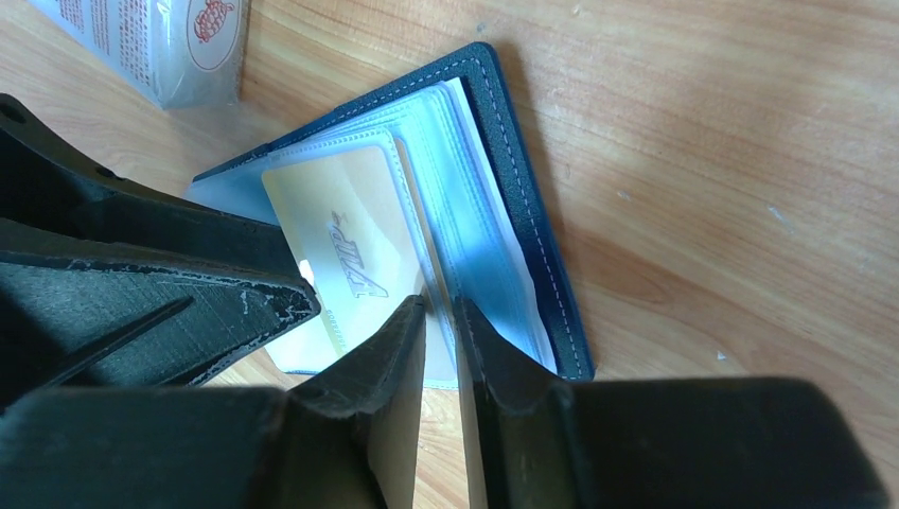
- Would you disagree or agree with calling it a mistake to say the white packet at (x=170, y=41) is left of the gripper from the camera's view? Answer in JSON.
- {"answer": "disagree"}
- Which side of the white packet at (x=170, y=41) do I put my fingers on to slide it farther from the gripper, right or left, in the camera view? Answer in JSON.
- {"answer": "right"}
